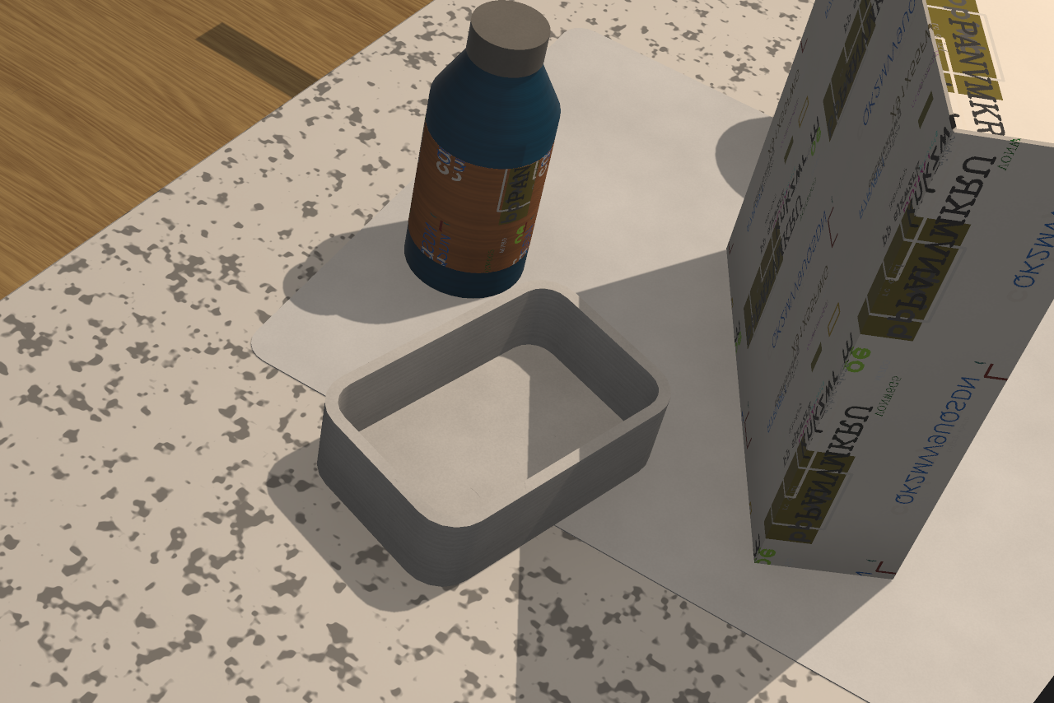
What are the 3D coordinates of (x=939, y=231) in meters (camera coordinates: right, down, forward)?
(0.123, -0.036, 0.500)

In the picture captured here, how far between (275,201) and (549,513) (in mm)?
197

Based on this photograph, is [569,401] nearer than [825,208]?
No

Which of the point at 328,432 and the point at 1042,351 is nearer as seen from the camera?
the point at 328,432

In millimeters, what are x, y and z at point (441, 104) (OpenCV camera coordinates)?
(-32, -94, 637)

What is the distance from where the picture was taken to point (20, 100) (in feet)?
5.347

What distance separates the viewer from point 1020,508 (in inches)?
26.22

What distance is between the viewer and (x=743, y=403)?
67.2cm

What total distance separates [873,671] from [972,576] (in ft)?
0.216

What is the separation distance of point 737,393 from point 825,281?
112 mm

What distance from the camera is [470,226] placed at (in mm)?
663

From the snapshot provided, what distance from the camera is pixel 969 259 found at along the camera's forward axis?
1.667 ft

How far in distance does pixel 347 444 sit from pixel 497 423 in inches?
3.02

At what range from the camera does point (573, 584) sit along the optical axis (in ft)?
1.983

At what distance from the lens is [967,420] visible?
562 millimetres

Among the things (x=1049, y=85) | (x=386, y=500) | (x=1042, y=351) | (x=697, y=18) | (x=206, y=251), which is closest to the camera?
(x=1049, y=85)

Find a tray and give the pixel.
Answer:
(489,430)

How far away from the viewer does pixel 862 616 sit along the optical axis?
61.7 centimetres
